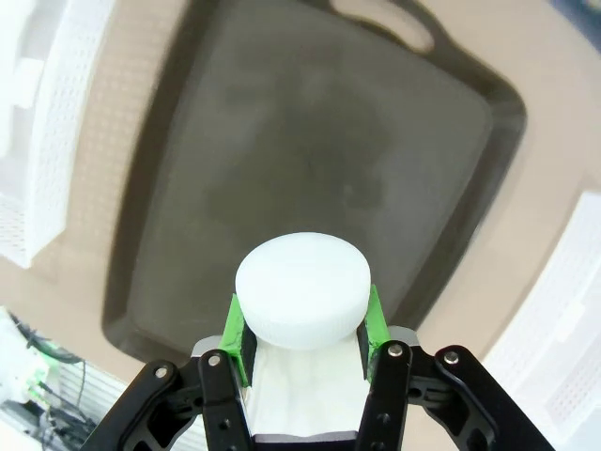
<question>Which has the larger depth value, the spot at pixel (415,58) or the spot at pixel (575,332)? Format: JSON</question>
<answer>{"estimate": "spot at pixel (575,332)"}</answer>
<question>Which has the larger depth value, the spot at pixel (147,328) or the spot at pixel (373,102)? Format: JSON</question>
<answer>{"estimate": "spot at pixel (147,328)"}</answer>
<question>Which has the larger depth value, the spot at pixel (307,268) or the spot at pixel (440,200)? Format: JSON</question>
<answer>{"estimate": "spot at pixel (440,200)"}</answer>
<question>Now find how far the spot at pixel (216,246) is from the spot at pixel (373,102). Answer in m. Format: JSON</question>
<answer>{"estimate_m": 0.181}</answer>
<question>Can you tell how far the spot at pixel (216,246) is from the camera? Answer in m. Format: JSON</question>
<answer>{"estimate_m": 0.297}</answer>
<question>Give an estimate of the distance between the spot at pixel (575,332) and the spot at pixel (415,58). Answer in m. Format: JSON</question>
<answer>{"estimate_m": 0.398}</answer>
